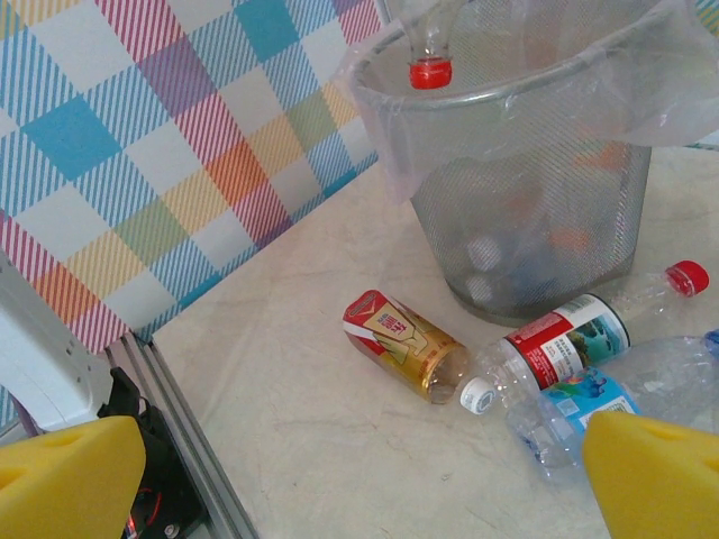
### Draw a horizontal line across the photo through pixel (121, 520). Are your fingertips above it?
Yes.

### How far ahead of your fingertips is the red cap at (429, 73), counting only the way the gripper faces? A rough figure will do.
28 cm or so.

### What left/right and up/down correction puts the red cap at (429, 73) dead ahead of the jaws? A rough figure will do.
Shift it 5 cm to the right and 6 cm up.

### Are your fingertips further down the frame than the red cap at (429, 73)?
Yes.

